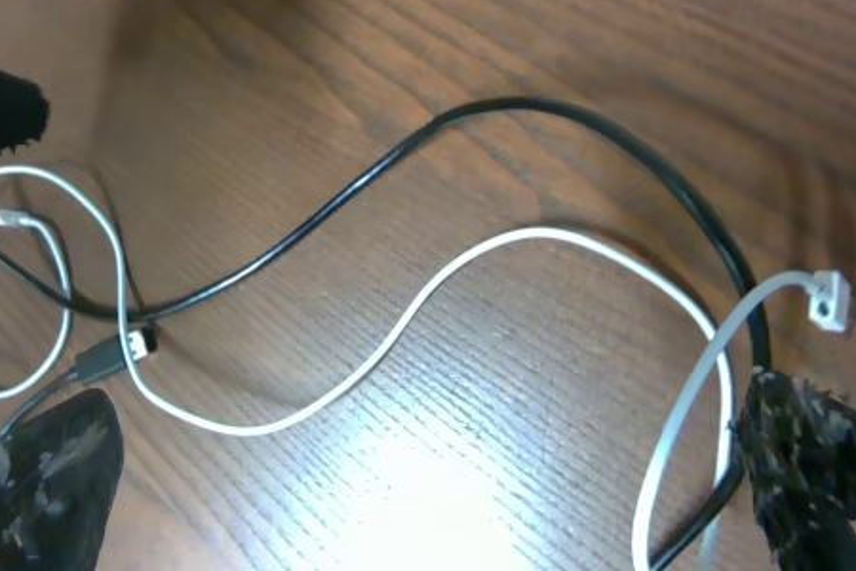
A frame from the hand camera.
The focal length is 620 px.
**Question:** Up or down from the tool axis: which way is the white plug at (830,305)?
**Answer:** down

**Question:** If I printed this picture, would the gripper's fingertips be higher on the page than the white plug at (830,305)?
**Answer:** no

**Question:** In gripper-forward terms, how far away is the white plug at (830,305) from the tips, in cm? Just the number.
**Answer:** 8.7

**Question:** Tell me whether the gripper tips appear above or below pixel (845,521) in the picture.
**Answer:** above

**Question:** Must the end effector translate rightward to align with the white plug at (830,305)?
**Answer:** yes

